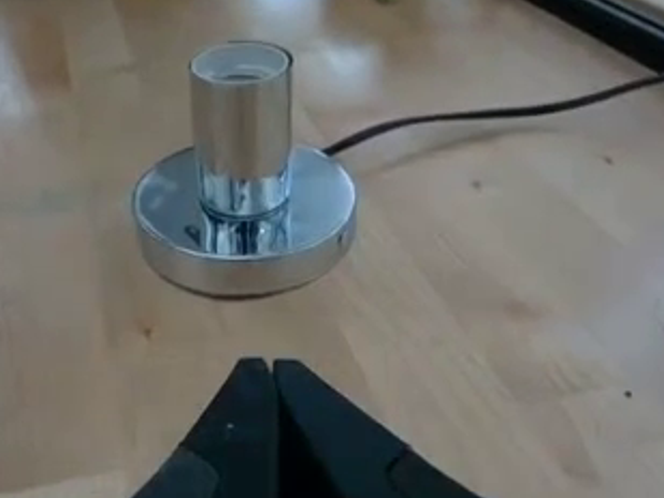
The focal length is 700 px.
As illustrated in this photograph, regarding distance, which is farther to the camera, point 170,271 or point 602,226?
point 602,226

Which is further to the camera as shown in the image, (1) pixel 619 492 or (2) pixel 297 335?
(2) pixel 297 335

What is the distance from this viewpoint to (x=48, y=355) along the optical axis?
0.25 m

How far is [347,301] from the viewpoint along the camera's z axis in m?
0.29

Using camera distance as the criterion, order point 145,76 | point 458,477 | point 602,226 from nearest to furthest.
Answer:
point 458,477, point 602,226, point 145,76

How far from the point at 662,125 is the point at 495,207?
0.13 m

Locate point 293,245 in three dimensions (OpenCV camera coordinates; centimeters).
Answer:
(-1.7, -0.1, 28.5)

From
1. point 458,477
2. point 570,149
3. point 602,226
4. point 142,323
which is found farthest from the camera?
point 570,149

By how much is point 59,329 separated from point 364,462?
214 mm

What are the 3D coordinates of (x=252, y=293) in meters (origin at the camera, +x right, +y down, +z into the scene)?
(-0.032, 0.018, 0.280)

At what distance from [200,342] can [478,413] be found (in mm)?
100

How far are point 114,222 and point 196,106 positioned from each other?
0.246 feet

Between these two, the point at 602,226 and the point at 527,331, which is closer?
the point at 527,331

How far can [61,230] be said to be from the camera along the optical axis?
0.31 meters

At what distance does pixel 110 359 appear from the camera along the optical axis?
0.25 metres

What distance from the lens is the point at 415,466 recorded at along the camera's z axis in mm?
73

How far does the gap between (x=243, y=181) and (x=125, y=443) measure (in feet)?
0.38

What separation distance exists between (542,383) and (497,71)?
0.850ft

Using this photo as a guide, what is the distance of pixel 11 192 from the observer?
13.13 inches

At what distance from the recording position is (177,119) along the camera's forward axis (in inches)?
15.89

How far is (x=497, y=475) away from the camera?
0.23 m

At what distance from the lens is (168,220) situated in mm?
292

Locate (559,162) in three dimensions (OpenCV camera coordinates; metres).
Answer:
(0.112, -0.044, 0.381)
